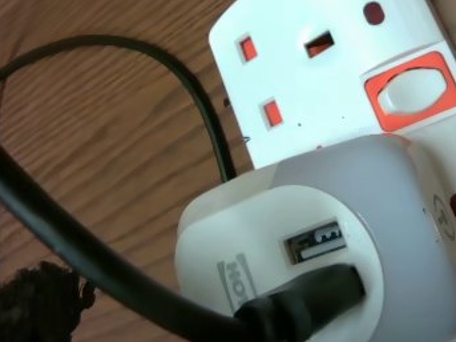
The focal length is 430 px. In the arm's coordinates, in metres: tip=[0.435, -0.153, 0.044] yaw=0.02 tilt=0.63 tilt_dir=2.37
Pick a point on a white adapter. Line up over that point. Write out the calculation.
White adapter: at (309, 218)
Going straight down, the gripper lands at: (290, 288)
Gap right in the image ≈ 0.007 m
Gap up in the image ≈ 0.018 m
Image right, in the arm's axes = (cos(yaw), sin(yaw)) = (cos(0.02), sin(0.02)) = (1.000, 0.020)
Image up, in the arm's axes = (-sin(yaw), cos(yaw)) = (-0.020, 1.000)
Move = gap right × image right + gap up × image up = 0.007 × (1.000, 0.020) + 0.018 × (-0.020, 1.000) = (0.007, 0.018) m
Target = tip + move = (0.435, -0.153) + (0.007, 0.018) = (0.442, -0.135) m
Length of the move = √(0.007² + 0.018²) = 0.019 m
Lined up already (within 0.02 m)? 0.019 < 0.02, so yes
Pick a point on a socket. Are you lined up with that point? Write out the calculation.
Socket: at (309, 25)
Going straight down, the gripper lands at: (290, 288)
Gap right in the image ≈ -0.009 m, ignoring height (the point only appears right of the landing spot because of the viewpoint)
Gap up in the image ≈ 0.065 m
Image right, in the arm's axes = (cos(yaw), sin(yaw)) = (cos(0.02), sin(0.02)) = (1.000, 0.020)
Image up, in the arm's axes = (-sin(yaw), cos(yaw)) = (-0.020, 1.000)
Move = gap right × image right + gap up × image up = -0.009 × (1.000, 0.020) + 0.065 × (-0.020, 1.000) = (-0.010, 0.065) m
Target = tip + move = (0.435, -0.153) + (-0.010, 0.065) = (0.425, -0.088) m
Length of the move = √((-0.010)² + 0.065²) = 0.066 m
Lined up (within 0.02 m)? 0.066 ≥ 0.02, so no
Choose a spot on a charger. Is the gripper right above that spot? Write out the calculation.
Charger: at (17, 192)
Going straight down, the gripper lands at: (290, 288)
Gap right in the image ≈ -0.013 m
Gap up in the image ≈ 0.027 m
Image right, in the arm's axes = (cos(yaw), sin(yaw)) = (cos(0.02), sin(0.02)) = (1.000, 0.020)
Image up, in the arm's axes = (-sin(yaw), cos(yaw)) = (-0.020, 1.000)
Move = gap right × image right + gap up × image up = -0.013 × (1.000, 0.020) + 0.027 × (-0.020, 1.000) = (-0.014, 0.027) m
Target = tip + move = (0.435, -0.153) + (-0.014, 0.027) = (0.421, -0.126) m
Length of the move = √((-0.014)² + 0.027²) = 0.030 m
Lined up (within 0.02 m)? 0.030 ≥ 0.02, so no
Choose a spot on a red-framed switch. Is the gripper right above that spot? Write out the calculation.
Red-framed switch: at (414, 92)
Going straight down, the gripper lands at: (290, 288)
Gap right in the image ≈ 0.020 m
Gap up in the image ≈ 0.046 m
Image right, in the arm's axes = (cos(yaw), sin(yaw)) = (cos(0.02), sin(0.02)) = (1.000, 0.020)
Image up, in the arm's axes = (-sin(yaw), cos(yaw)) = (-0.020, 1.000)
Move = gap right × image right + gap up × image up = 0.020 × (1.000, 0.020) + 0.046 × (-0.020, 1.000) = (0.019, 0.046) m
Target = tip + move = (0.435, -0.153) + (0.019, 0.046) = (0.454, -0.107) m
Length of the move = √(0.019² + 0.046²) = 0.050 m
Lined up (within 0.02 m)? 0.050 ≥ 0.02, so no
